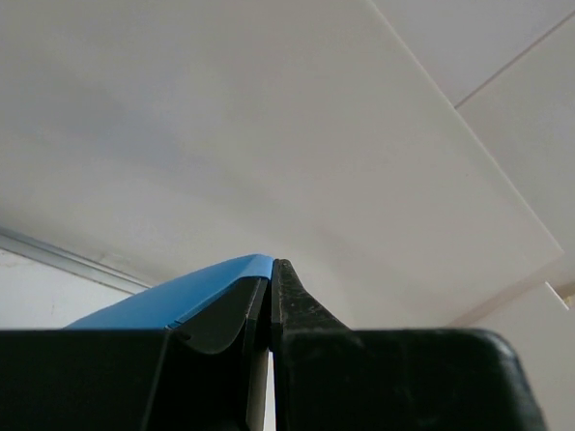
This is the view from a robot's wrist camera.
The estimated depth of the surface at (334, 73) from the camera is 48.0 centimeters.
The estimated depth of the surface at (201, 66) from the camera is 44.8 centimeters.
The estimated depth of the surface at (407, 45) from the camera is 48.5 centimeters.
The estimated depth of the surface at (314, 100) from the camera is 50.0 centimeters.
The estimated depth of the surface at (244, 158) from the camera is 54.3 centimeters.
The estimated depth of the surface at (531, 187) from the camera is 69.1 centimeters.
The estimated depth of the surface at (481, 175) from the camera is 64.0 centimeters.
As the crow flies, the surface at (481, 175) to the surface at (334, 73) is 33.2 centimeters.
